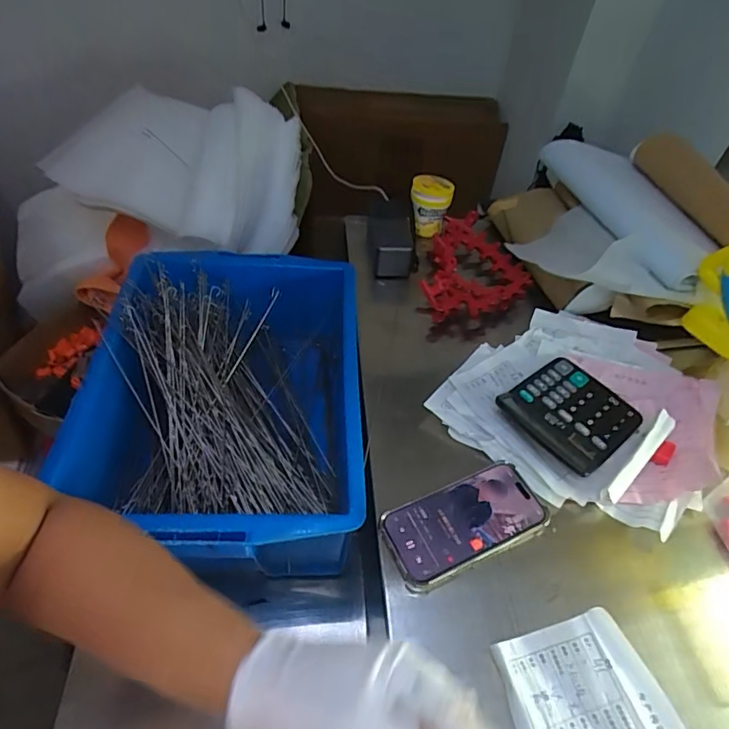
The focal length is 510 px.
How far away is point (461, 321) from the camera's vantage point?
2.261 feet

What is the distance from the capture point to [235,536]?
450 millimetres

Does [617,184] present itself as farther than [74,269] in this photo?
No

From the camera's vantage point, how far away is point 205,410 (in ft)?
1.934

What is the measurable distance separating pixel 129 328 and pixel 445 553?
0.444m

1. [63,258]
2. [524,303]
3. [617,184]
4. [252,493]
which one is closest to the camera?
[252,493]

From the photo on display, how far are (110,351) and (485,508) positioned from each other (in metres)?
0.449

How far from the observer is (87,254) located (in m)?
1.089

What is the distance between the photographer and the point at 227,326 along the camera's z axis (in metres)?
0.688

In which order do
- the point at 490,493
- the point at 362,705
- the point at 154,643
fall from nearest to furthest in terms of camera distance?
the point at 362,705, the point at 154,643, the point at 490,493

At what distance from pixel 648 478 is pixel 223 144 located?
2.975 feet

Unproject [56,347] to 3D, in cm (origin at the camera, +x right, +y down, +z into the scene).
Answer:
(-63.1, -3.5, 104.1)

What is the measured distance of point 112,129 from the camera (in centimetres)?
111.4

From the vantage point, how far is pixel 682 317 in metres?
0.588

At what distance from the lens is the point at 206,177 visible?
985mm

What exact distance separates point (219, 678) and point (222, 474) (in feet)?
1.062

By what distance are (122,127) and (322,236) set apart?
0.489 meters

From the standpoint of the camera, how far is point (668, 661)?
416mm

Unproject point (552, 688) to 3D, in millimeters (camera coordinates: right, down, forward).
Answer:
(147, 254, 392)

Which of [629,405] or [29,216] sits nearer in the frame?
[629,405]

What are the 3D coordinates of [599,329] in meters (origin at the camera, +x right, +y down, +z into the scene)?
(0.299, -0.044, 0.639)

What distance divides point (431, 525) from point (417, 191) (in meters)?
0.499
